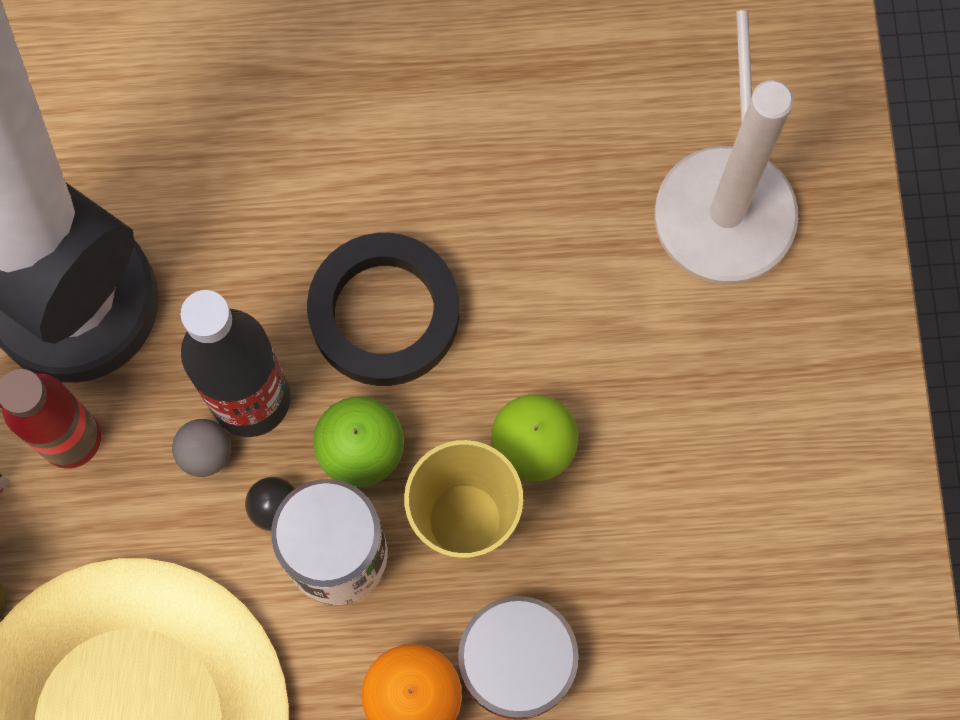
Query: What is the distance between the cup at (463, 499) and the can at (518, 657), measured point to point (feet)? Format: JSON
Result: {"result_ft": 0.4}
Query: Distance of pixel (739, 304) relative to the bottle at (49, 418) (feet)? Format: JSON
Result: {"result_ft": 1.7}
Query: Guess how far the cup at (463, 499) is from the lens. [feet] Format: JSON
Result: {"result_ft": 4.3}
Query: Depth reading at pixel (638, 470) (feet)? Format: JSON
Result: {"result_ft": 4.4}
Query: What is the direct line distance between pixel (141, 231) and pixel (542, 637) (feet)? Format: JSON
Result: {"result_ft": 1.4}
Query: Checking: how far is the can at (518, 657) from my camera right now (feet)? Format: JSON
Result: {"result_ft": 4.1}
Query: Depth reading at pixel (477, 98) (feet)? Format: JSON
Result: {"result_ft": 4.6}
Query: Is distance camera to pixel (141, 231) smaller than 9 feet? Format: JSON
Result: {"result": true}
